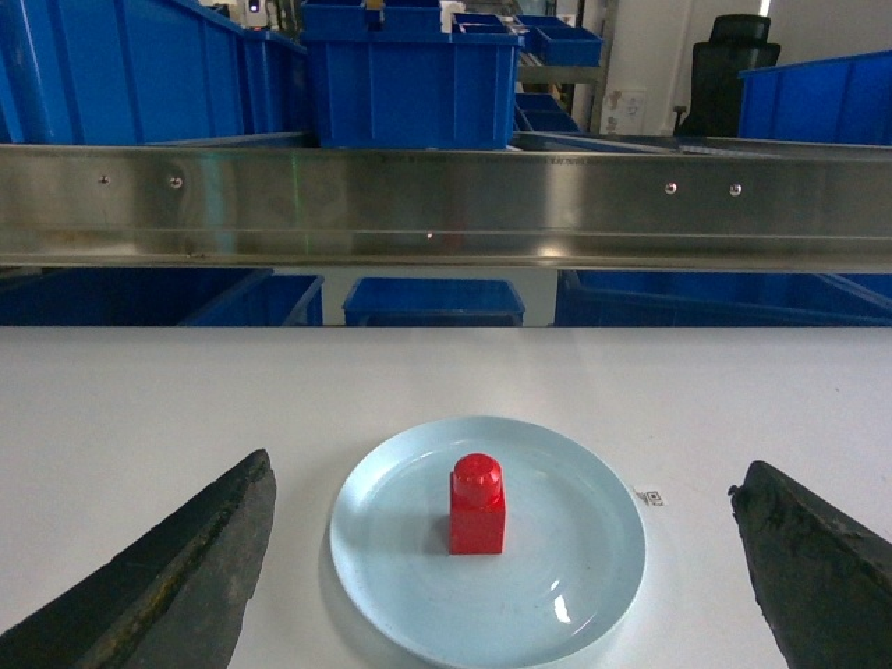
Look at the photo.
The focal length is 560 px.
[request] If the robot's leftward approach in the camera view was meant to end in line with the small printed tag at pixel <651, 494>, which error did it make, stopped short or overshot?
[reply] overshot
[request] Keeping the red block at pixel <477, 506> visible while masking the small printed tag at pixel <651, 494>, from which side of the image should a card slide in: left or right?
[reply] right
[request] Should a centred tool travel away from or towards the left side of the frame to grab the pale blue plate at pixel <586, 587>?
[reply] away from
